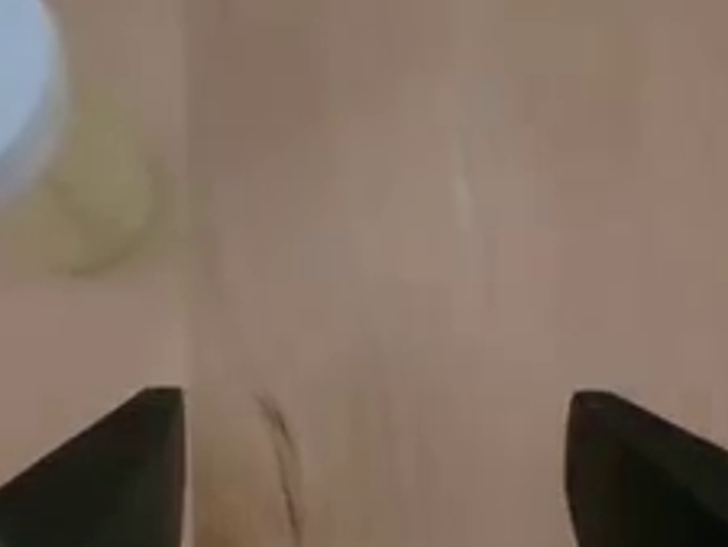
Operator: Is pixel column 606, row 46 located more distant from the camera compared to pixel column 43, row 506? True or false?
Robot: True
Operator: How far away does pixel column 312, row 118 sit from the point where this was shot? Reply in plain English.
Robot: In camera coordinates, pixel column 312, row 118 has a depth of 159 millimeters.
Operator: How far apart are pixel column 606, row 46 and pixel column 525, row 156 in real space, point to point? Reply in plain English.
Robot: The segment joining pixel column 606, row 46 and pixel column 525, row 156 has a length of 21 millimeters.
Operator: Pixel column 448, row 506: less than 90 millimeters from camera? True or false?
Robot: False
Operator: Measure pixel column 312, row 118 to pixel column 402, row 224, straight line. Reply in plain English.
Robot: The distance from pixel column 312, row 118 to pixel column 402, row 224 is 22 millimeters.
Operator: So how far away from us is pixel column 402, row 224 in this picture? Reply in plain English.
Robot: The range from the camera to pixel column 402, row 224 is 157 millimeters.
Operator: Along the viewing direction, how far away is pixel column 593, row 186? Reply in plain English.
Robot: Pixel column 593, row 186 lies at roughly 158 millimeters from the camera.
